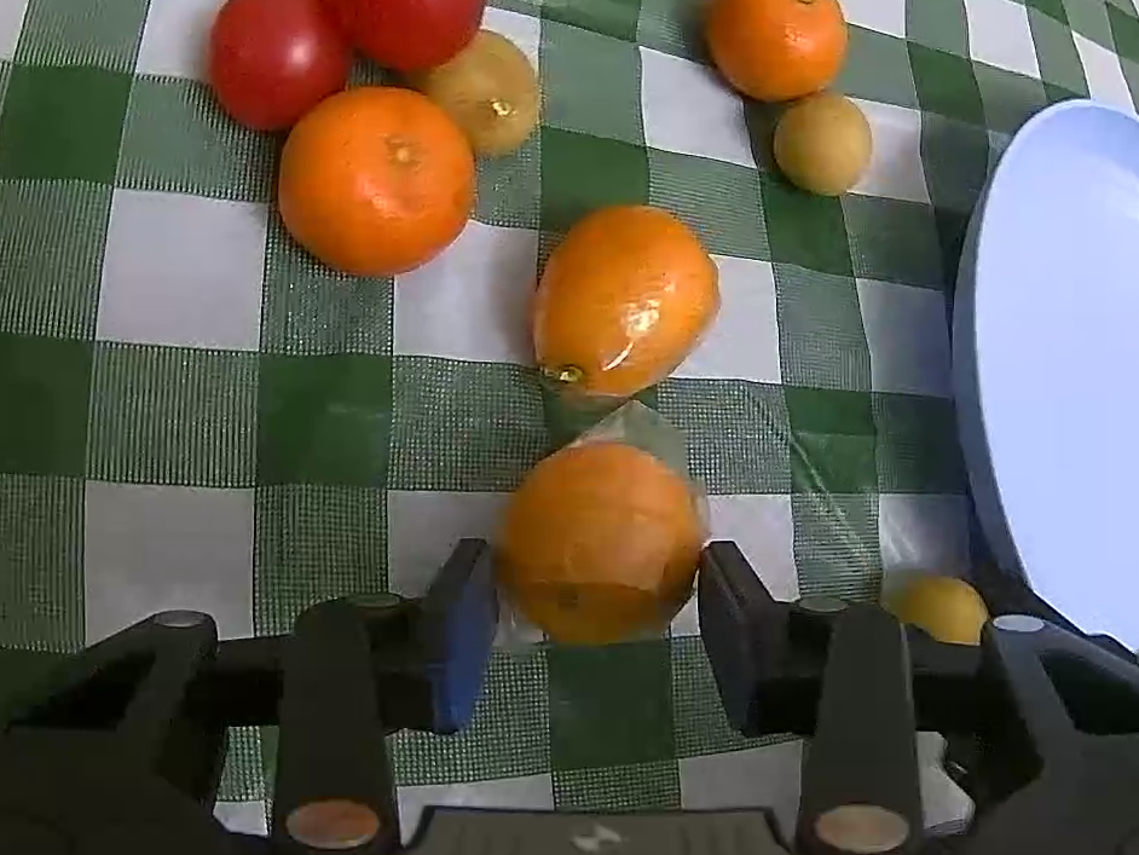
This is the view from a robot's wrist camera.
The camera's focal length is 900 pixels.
Hit the light blue plate at pixel (1127, 414) from its left side, as seen in the image: would it move toward the picture's middle?
=> no
Mirror the photo across its vertical centre line. From the orange at pixel (375, 168), which way is the small fruit at pixel (630, 288) now, left or right?
=> left
Relative to the orange at pixel (375, 168), is steering to the left a move toward or away from it?
=> toward
